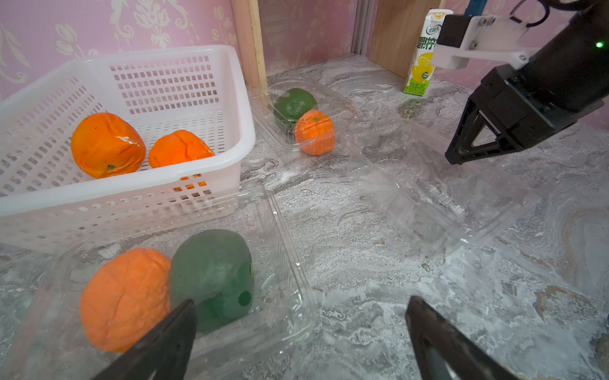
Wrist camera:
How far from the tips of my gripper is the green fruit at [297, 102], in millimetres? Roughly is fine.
304 mm from the fingertips.
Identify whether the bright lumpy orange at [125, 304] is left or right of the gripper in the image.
Left for the bright lumpy orange at [125, 304].
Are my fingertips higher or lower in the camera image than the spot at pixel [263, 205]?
In the camera image, the fingertips appear lower than the spot at pixel [263, 205].
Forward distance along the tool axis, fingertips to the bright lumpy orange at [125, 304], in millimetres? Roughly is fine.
32 mm or so.
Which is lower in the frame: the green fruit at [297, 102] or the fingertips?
The fingertips are lower in the frame.
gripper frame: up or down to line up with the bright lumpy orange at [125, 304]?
Move down.
